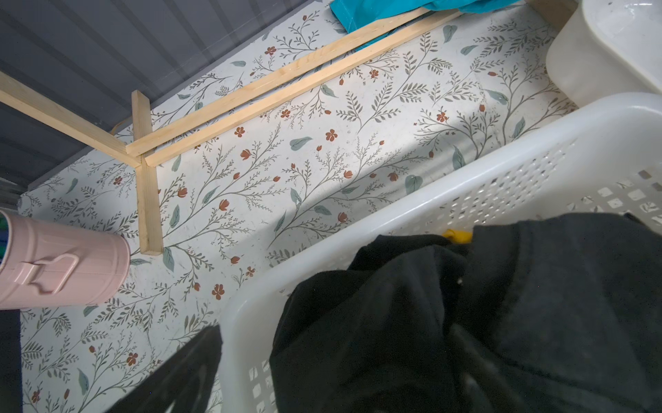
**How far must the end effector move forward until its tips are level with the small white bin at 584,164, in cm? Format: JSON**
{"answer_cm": 11.9}

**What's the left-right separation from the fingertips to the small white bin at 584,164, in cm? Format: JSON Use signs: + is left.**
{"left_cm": -20.5}

